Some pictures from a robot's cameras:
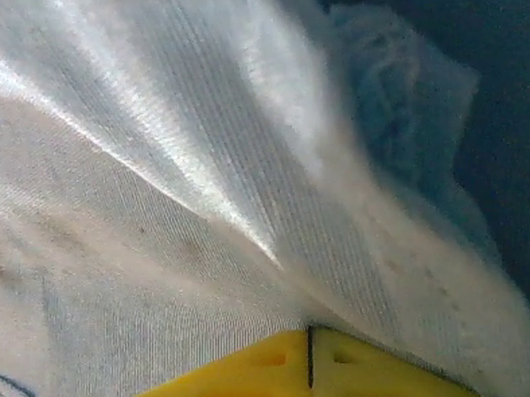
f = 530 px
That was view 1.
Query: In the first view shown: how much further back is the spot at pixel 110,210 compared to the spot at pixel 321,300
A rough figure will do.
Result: ~3 cm
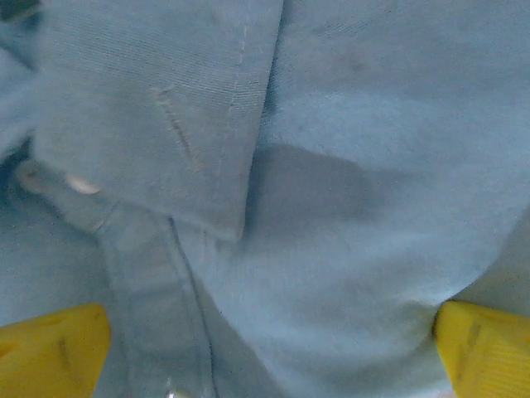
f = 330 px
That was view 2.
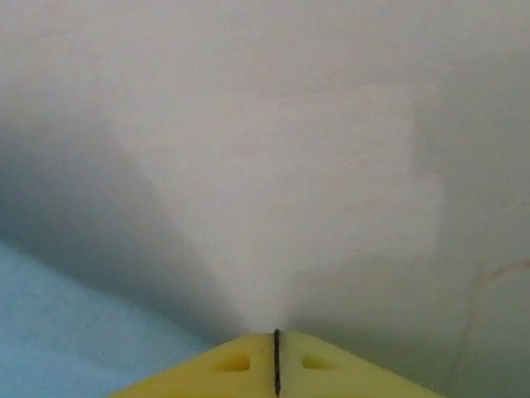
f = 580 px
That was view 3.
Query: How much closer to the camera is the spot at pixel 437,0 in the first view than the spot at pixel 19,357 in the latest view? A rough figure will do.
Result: 5 cm
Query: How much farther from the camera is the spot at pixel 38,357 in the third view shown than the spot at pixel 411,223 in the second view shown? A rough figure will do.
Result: 2 cm
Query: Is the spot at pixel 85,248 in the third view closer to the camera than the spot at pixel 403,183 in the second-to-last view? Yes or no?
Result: no
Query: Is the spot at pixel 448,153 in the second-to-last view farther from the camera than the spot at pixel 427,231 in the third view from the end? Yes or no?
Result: yes
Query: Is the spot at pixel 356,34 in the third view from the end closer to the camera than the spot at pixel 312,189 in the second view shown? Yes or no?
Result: yes
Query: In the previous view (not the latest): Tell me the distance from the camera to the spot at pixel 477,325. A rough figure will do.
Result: ~8 cm
